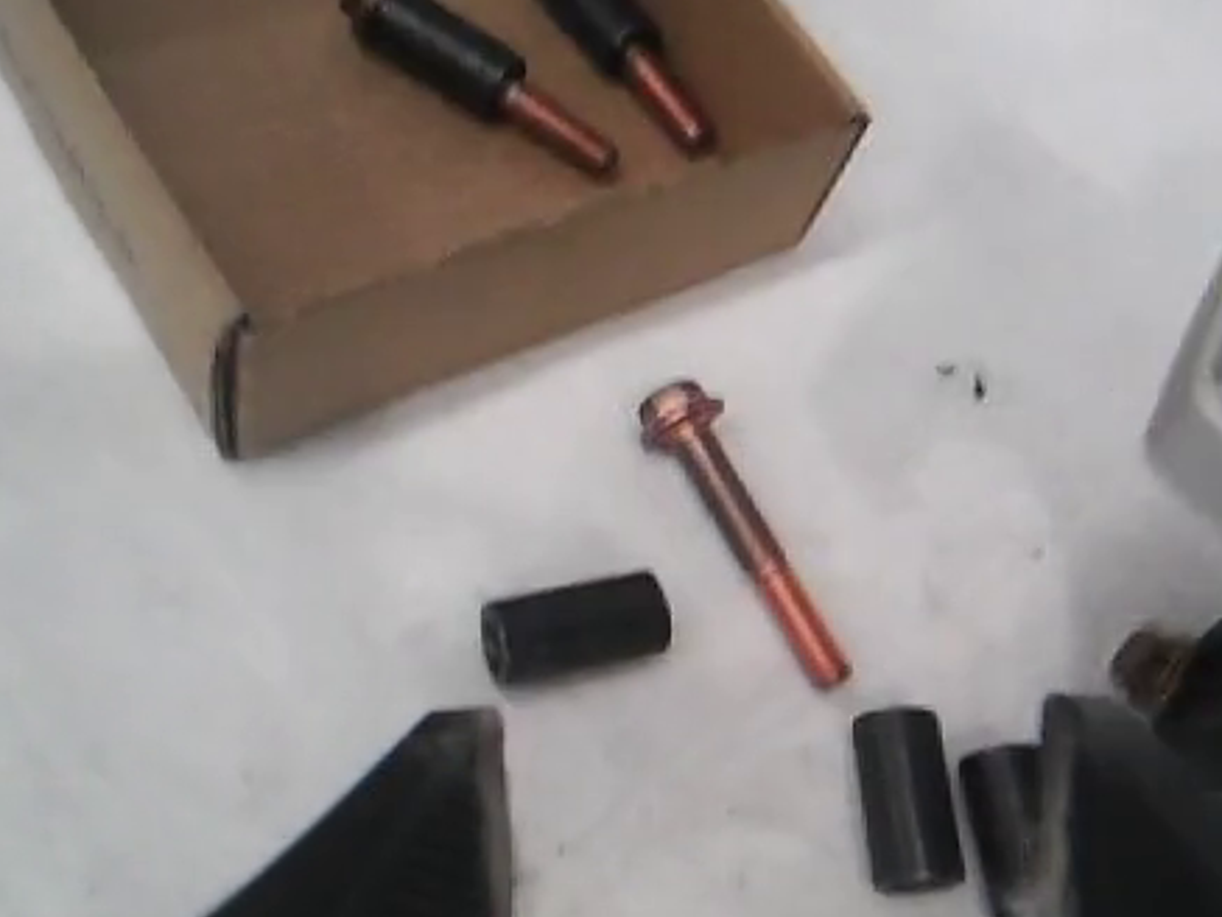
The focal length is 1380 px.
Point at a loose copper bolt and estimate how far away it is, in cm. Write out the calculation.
Position in the image: (742, 532)
Opposite edges: (658, 388), (851, 666)
Span in the image = sqrt((851 - 658)^2 + (666 - 388)^2) = 338 px
Real span ≈ 7.1 cm
Depth = focal length * real span / span in the image = 1380 * 7.1 / 338 = 29.0 cm
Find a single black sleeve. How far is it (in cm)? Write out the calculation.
Position in the image: (577, 630)
Opposite edges: (482, 649), (671, 609)
Span in the image = sqrt((671 - 482)^2 + (649 - 609)^2) = 193 px
Real span ≈ 3.6 cm
Depth = focal length * real span / span in the image = 1380 * 3.6 / 193 = 25.7 cm
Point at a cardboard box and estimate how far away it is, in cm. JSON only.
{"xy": [532, 275], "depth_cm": 26.7}
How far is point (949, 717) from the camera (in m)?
0.286
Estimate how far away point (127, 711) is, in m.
0.237
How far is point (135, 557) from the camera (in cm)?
25.0
